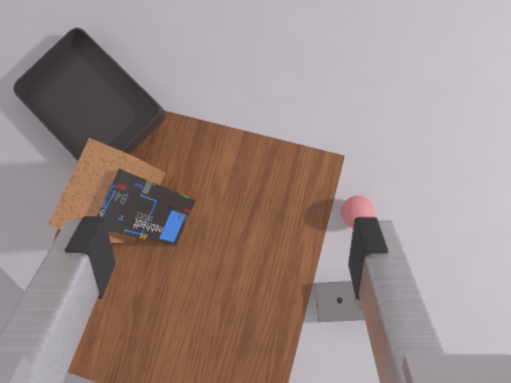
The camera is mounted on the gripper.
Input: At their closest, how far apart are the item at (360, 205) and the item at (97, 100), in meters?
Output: 0.256
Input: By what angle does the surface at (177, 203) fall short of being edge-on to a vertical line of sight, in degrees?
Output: 21
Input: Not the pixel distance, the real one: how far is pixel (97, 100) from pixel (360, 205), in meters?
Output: 0.371
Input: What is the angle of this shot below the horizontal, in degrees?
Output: 82
